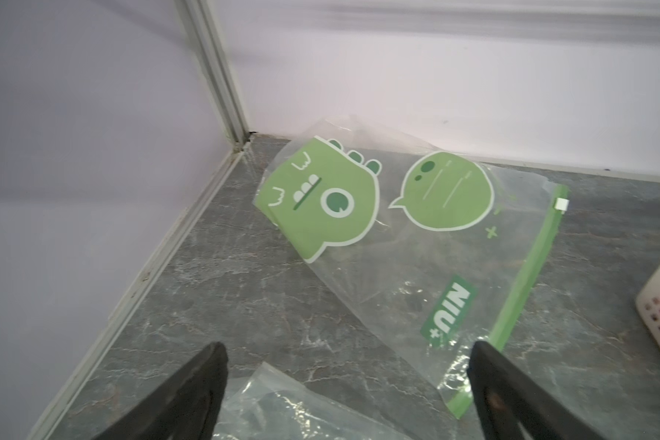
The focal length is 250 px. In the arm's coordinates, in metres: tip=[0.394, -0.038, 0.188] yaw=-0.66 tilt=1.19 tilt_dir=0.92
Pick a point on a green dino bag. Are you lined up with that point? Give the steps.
Green dino bag: pixel (368, 211)
Going straight down, the gripper lands at: (343, 410)
Offset right in the image ≈ 0.032 m
Offset up in the image ≈ 0.187 m
Image right, in the arm's axes = (cos(yaw), sin(yaw)) = (cos(-0.66), sin(-0.66)) = (0.790, -0.613)
Image up, in the arm's axes = (-sin(yaw), cos(yaw)) = (0.613, 0.790)
Move = offset right × image right + offset up × image up = 0.032 × (0.790, -0.613) + 0.187 × (0.613, 0.790) = (0.140, 0.128) m
Target = tip + move = (0.394, -0.038) + (0.140, 0.128) = (0.534, 0.090) m
Distance to move = √(0.140² + 0.128²) = 0.190 m
Lined up (within 0.02 m)? 0.190 ≥ 0.02, so no
